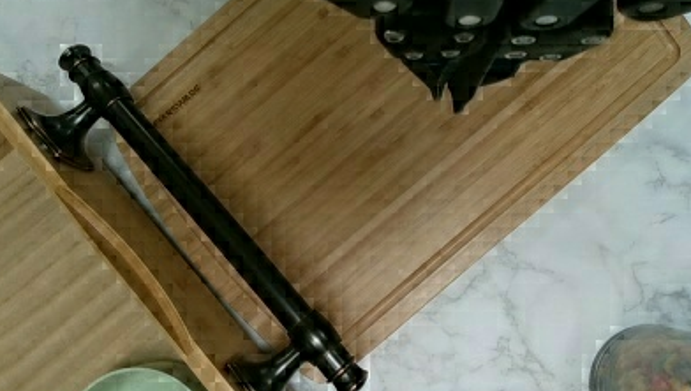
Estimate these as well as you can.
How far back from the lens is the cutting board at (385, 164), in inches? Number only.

17.5

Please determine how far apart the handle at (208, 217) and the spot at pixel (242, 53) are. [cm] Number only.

16.2

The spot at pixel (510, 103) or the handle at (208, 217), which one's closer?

handle at (208, 217)

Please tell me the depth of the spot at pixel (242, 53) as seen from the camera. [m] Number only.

0.462

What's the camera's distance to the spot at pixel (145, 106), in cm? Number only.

46.5

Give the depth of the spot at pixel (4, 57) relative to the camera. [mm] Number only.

485

